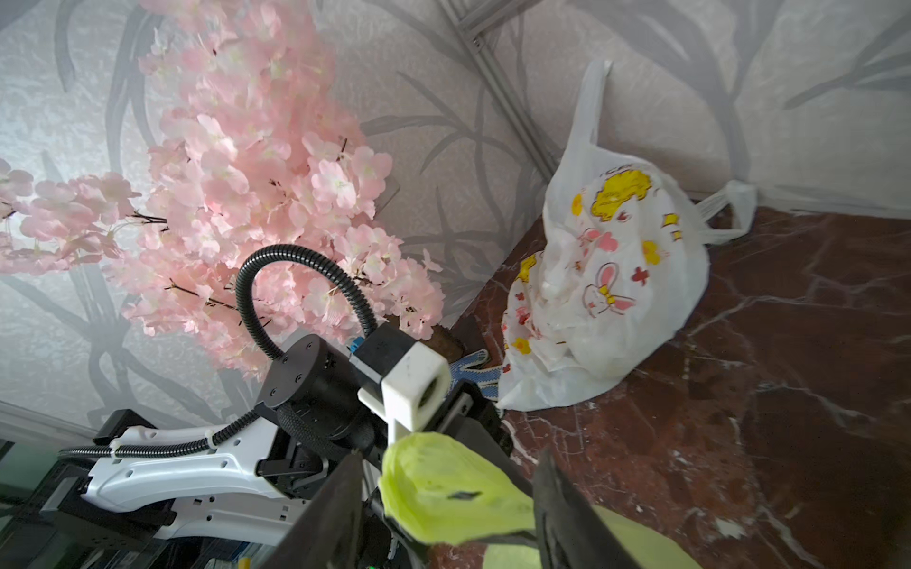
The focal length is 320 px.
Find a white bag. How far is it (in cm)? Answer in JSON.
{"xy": [640, 306], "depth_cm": 36.9}
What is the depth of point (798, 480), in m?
0.30
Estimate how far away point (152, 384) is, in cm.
61.7
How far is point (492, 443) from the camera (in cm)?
19.5
